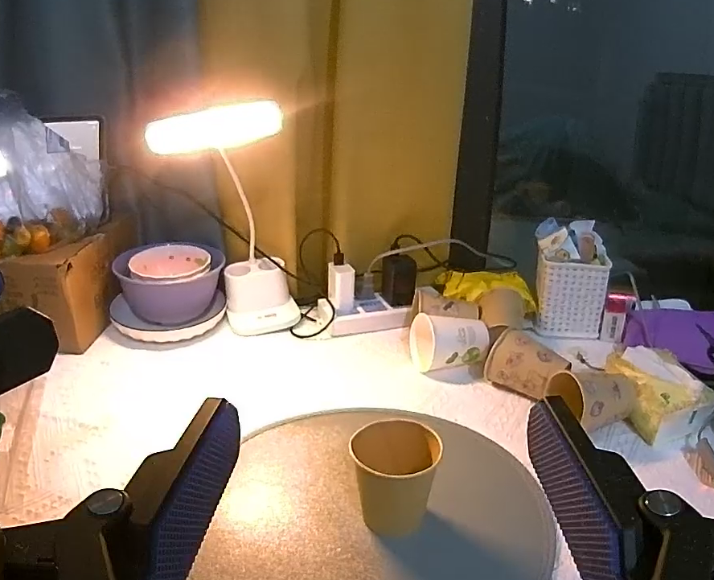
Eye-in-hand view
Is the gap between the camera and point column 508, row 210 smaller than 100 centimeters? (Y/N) Y.
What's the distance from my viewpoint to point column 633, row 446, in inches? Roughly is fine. 18 inches.
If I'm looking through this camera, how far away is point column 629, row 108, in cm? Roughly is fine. 76 centimeters.
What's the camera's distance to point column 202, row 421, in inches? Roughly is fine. 4 inches.
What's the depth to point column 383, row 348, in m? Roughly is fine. 0.67 meters.
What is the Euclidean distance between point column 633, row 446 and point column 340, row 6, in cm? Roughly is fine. 65 centimeters.
